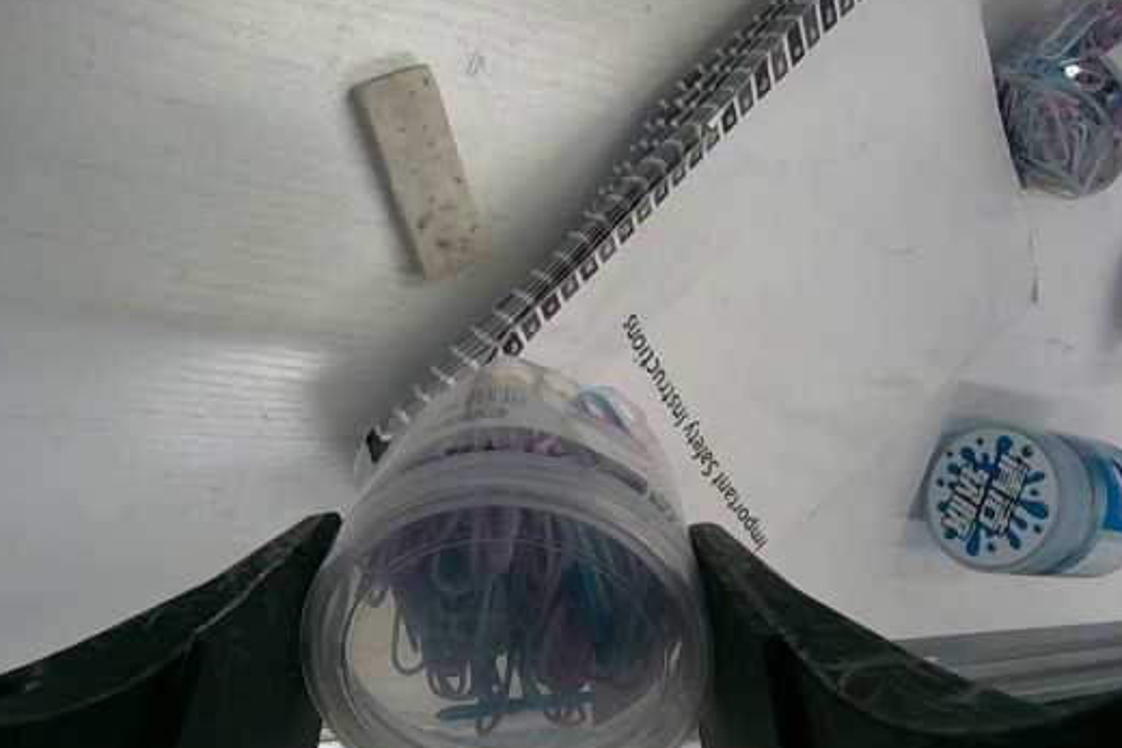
> The grey eraser — real length, in cm? Return JSON.
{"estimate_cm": 5.4}
> check: width of the grey eraser < 5 centimeters? Return JSON.
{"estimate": true}
> Need to know the nearer one: the grey eraser or the blue jar seen at x=1023, y=501. Return JSON.
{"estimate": "grey eraser"}
> Say how far the grey eraser seen at x=400, y=102 is from the blue jar seen at x=1023, y=501. Report lengths in cm. Return JSON.
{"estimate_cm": 28.4}
